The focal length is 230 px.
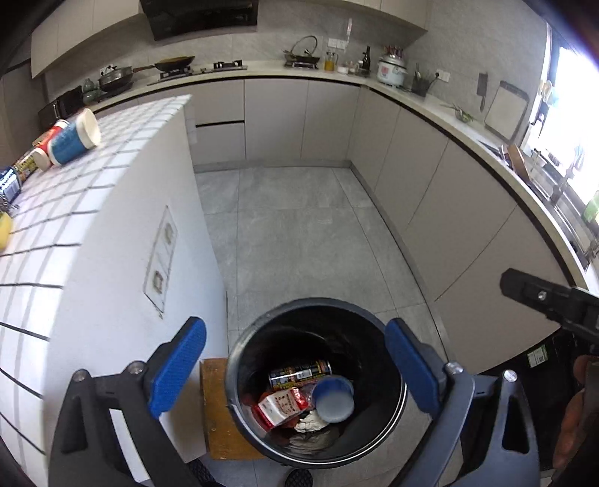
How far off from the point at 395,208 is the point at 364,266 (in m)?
0.420

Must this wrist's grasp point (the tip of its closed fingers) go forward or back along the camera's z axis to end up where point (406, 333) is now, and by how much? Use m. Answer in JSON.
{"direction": "back", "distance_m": 0.038}

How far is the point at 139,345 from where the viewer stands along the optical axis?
22.6 centimetres

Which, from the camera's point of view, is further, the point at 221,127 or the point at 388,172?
the point at 221,127

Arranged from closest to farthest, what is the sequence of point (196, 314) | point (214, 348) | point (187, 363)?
1. point (187, 363)
2. point (196, 314)
3. point (214, 348)

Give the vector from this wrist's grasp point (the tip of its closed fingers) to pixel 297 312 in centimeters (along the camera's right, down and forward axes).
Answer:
(0.7, 4.7, 19.1)

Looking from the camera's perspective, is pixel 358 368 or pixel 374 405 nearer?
pixel 374 405

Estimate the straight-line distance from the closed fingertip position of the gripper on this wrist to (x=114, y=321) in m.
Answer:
0.187

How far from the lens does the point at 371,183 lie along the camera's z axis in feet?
4.956

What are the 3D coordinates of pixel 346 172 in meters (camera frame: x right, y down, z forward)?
(0.461, -0.712, 1.821)

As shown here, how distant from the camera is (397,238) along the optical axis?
130.4cm

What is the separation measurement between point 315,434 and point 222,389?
0.224 meters

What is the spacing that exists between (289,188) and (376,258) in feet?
2.607

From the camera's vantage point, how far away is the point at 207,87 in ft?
3.708

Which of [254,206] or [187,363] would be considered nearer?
[187,363]

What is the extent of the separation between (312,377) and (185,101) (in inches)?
25.26

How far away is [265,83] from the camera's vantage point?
1.190 m

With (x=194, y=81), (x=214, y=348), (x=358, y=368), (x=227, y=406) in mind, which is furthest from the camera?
(x=194, y=81)

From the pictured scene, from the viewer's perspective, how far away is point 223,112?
1.308m

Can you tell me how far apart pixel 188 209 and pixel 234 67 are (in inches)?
54.69

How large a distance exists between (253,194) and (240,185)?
162 mm

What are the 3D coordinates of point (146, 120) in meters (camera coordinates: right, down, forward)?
(-0.252, -0.233, 0.284)

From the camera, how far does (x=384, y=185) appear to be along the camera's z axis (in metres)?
1.351

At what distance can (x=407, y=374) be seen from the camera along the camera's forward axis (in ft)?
0.269

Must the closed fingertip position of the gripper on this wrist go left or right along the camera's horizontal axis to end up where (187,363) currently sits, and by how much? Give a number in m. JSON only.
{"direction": "left", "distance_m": 0.047}

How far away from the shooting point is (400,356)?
0.092 metres

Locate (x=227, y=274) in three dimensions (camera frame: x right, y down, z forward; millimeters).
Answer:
(-328, 92, 1123)
